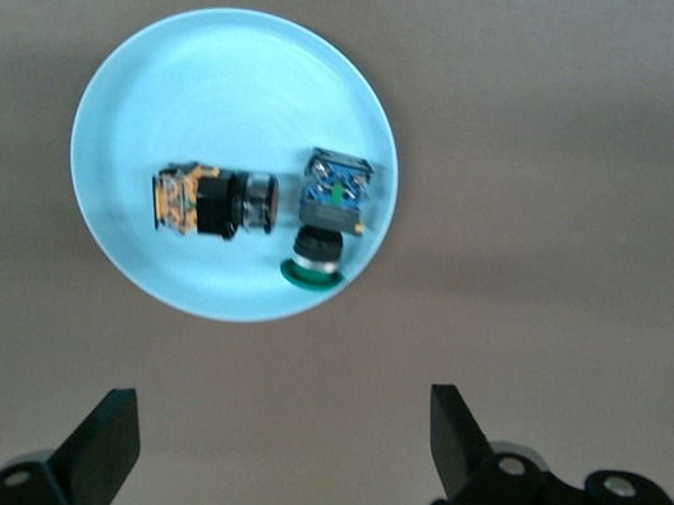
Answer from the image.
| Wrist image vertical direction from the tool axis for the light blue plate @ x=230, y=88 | Up. |
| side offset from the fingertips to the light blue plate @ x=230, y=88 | Left by 40 mm. |
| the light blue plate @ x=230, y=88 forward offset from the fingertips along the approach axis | 128 mm. |
